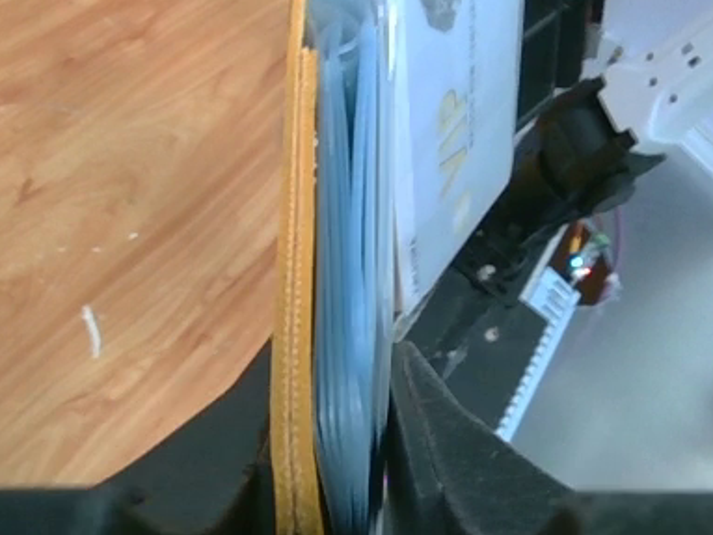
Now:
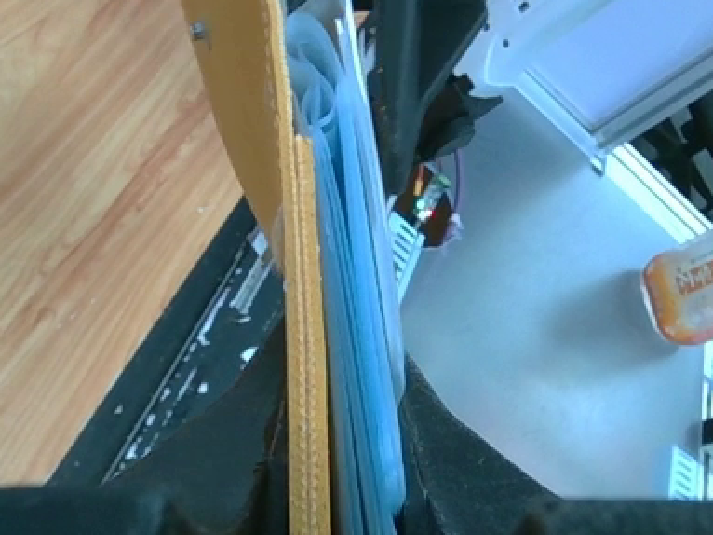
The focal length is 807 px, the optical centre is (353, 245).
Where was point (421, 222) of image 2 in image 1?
[577, 280]
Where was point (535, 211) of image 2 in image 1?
[702, 277]
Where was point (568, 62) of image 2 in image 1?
out of view
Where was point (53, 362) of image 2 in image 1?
[207, 385]
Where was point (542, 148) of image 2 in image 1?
out of view
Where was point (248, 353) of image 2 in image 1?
hidden
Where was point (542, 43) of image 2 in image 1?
out of view
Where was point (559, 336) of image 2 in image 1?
out of view
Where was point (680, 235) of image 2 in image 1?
out of view
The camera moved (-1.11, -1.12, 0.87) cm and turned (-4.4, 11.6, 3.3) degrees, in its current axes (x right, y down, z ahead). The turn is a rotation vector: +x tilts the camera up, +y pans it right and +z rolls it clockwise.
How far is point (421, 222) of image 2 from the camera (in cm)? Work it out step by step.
In image 1: (577, 280)
Lens distortion: small
With the camera's turn undone = (577, 280) rotated by (4.4, -11.6, -3.3) degrees = (408, 210)
Disparity in x = 408 − 421 = -13 px
Pixels from centre = 408 − 353 = 55 px
Depth = (focal length × move right − pixels from centre × move ahead) / disparity = (807 × (-1.11) − 55 × 0.87) / (-13) = (-895.77 − 47.85) / (-13) = -943.62 / (-13) = 72.6 cm
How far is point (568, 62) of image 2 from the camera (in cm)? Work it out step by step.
In image 1: out of view, so can't triangulate
Estimated depth ≈ 91.2 cm
